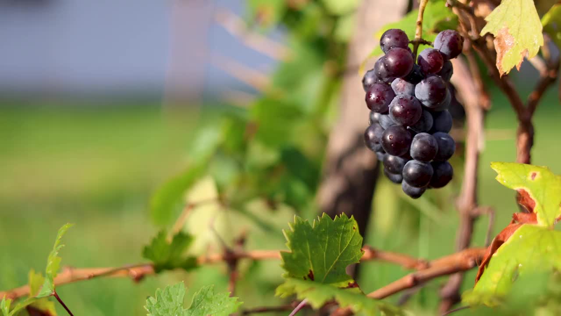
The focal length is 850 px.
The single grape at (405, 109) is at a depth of 454mm.
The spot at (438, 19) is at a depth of 492mm.
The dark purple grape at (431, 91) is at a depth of 453mm.
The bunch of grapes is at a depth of 453mm.
